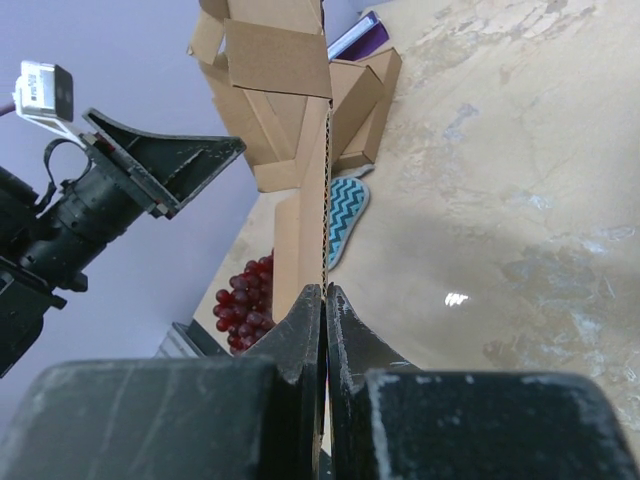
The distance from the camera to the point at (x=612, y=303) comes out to 32.8 cm.
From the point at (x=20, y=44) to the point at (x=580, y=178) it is 69.4 cm.
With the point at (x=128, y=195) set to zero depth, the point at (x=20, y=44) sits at 17.9 cm.
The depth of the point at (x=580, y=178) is 38.6 cm.
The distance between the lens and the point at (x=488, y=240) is 42.2 cm.
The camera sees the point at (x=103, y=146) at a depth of 31.3 cm.
